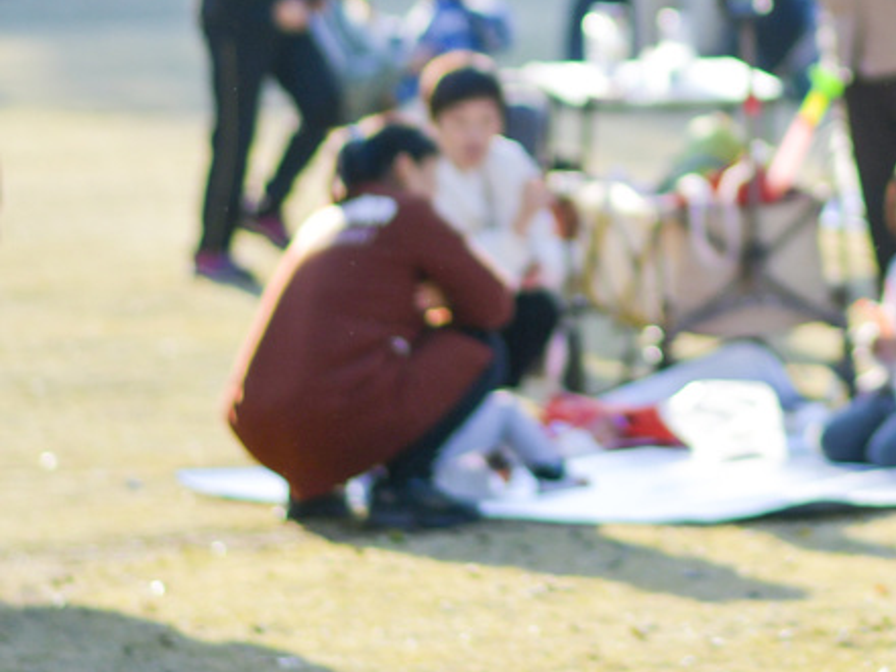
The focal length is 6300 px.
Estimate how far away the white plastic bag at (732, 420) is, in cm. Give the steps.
Opposite edges: (663, 415), (783, 415)
Actual span: about 31.7 cm
Apparent span = 783 - 663 = 120 px
Depth = focal length * actual span / apparent span = 6300 * 31.7 / 120 = 1664.2 cm
